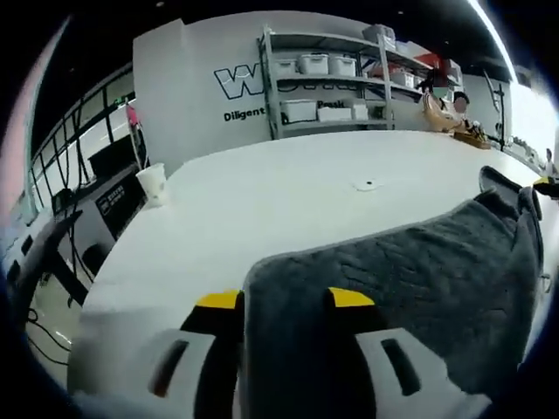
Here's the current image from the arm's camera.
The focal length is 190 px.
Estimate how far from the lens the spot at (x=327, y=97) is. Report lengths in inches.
The camera is 88.7 in from the spot at (x=327, y=97).
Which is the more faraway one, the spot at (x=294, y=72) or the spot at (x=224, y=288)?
The spot at (x=294, y=72) is more distant.
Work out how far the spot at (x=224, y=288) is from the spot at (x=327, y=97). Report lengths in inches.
It comes to 109.5 in.
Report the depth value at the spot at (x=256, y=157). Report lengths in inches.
21.7 in or so.
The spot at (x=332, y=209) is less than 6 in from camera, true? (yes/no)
No.
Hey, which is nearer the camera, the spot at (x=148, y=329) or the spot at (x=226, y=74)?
That's the spot at (x=148, y=329).
